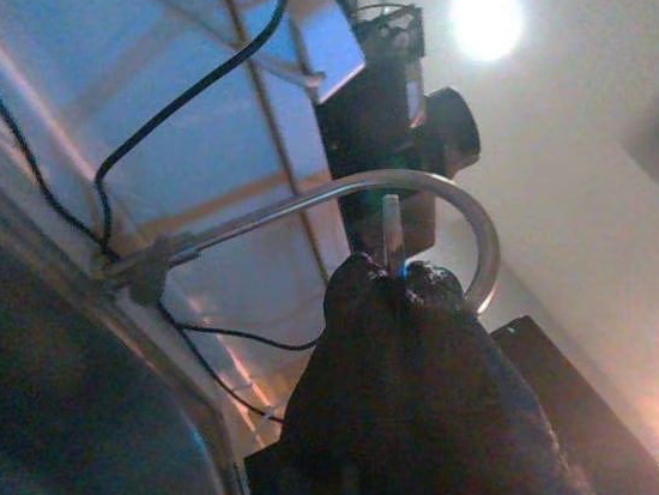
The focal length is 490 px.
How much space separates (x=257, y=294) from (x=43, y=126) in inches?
12.62

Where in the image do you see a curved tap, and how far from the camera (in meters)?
[374, 180], 0.425 meters

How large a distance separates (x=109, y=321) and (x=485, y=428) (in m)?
0.422

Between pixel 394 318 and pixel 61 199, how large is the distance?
39.3 cm

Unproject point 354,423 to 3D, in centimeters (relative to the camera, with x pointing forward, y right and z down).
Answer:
(6.2, 0.3, 2.3)

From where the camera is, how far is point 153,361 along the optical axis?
483 millimetres

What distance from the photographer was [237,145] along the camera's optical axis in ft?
1.472

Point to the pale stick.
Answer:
(391, 234)

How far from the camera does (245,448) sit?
61.0cm

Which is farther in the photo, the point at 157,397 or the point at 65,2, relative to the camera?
the point at 157,397

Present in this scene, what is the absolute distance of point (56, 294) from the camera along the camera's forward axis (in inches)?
15.02

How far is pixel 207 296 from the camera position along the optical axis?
23.61 inches

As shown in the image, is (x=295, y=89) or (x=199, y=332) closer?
(x=295, y=89)

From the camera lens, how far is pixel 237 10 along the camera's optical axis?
359 mm

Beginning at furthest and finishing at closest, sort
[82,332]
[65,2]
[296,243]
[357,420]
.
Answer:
[296,243] > [82,332] > [65,2] > [357,420]

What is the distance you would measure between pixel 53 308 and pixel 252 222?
0.168 meters

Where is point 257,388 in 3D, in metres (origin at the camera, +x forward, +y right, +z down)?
(0.691, -0.103, 0.200)

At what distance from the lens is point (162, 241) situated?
1.346ft

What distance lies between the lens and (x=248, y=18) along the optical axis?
1.195 feet
